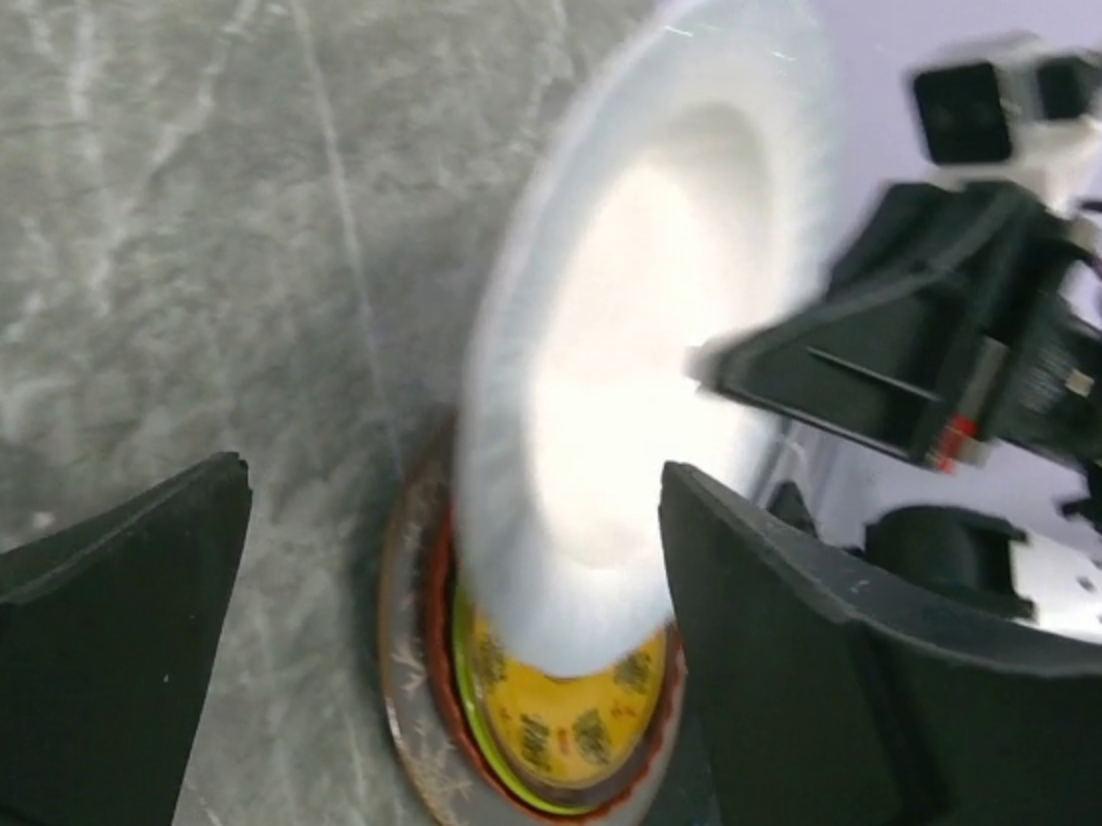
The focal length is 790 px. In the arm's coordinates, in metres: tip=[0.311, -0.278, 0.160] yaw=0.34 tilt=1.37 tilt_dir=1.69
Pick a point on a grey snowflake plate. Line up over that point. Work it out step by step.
Grey snowflake plate: at (485, 823)
Spot straight below the gripper: (454, 476)
Offset right in the picture ≈ 0.143 m
Offset up in the picture ≈ -0.082 m
Picture right, in the arm's axes = (cos(yaw), sin(yaw)) = (cos(0.34), sin(0.34)) = (0.943, 0.333)
Picture up, in the arm's axes = (-sin(yaw), cos(yaw)) = (-0.333, 0.943)
Move = offset right × picture right + offset up × picture up = 0.143 × (0.943, 0.333) + (-0.082) × (-0.333, 0.943) = (0.162, -0.030) m
Goal = tip + move = (0.311, -0.278) + (0.162, -0.030) = (0.473, -0.308) m
Length of the move = √(0.162² + (-0.030)²) = 0.165 m
Already lined up (within 0.02 m)? 0.165 ≥ 0.02, so no
